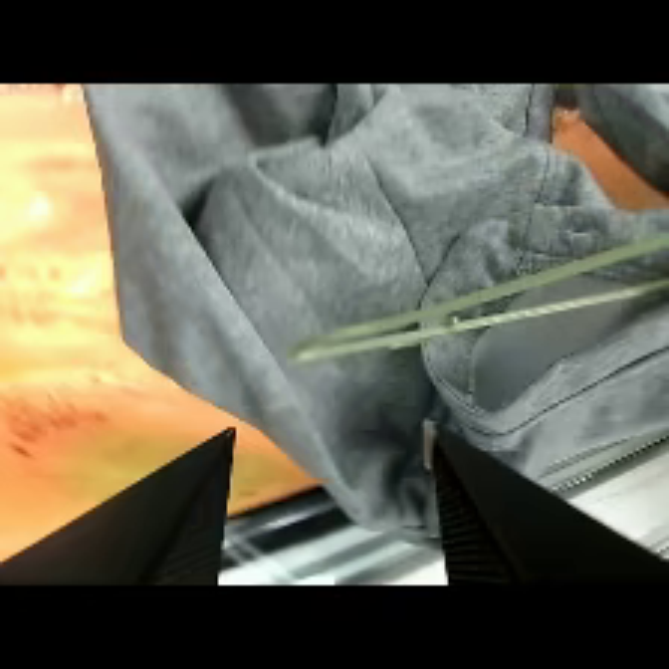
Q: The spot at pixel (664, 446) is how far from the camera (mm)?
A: 572 millimeters.
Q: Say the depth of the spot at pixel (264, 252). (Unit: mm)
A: 342 millimeters.
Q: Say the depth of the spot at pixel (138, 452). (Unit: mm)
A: 347 millimeters.
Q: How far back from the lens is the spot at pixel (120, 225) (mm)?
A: 317 millimeters.
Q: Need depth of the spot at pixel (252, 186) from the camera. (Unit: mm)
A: 337 millimeters.
